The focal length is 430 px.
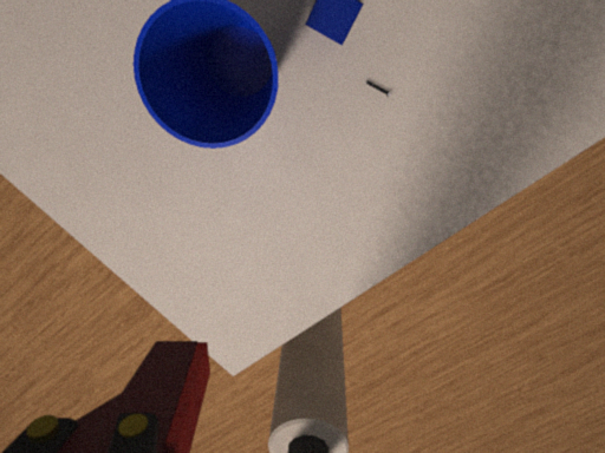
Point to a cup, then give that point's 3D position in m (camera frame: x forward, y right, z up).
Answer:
[206,72], at (0.323, -0.072, 0.116)

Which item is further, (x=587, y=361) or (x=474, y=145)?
(x=587, y=361)

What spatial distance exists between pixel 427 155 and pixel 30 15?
323 millimetres

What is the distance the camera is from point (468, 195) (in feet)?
1.20

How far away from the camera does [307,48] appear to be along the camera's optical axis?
322mm

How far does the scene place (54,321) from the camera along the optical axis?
1429 mm

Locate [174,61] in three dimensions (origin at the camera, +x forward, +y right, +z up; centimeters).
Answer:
(27.3, -8.1, 10.5)

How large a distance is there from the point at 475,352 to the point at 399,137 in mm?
1254

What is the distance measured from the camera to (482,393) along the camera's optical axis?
1.47 meters

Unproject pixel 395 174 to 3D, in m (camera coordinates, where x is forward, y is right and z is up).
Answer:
(0.359, 0.078, 0.044)

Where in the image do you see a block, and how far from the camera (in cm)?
[333, 18], 28.6 cm

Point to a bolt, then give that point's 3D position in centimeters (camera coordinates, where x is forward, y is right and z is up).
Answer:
[379, 89], at (32.8, 5.9, 10.5)

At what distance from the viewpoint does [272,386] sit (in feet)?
4.93

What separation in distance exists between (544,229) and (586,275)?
0.21 meters

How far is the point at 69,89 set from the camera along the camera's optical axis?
34.3cm

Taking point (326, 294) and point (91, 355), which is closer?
point (326, 294)

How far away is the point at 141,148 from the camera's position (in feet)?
1.18

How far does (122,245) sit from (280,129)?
187 mm

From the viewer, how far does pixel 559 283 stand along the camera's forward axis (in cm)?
127.5

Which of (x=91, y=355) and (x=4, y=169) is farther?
(x=91, y=355)
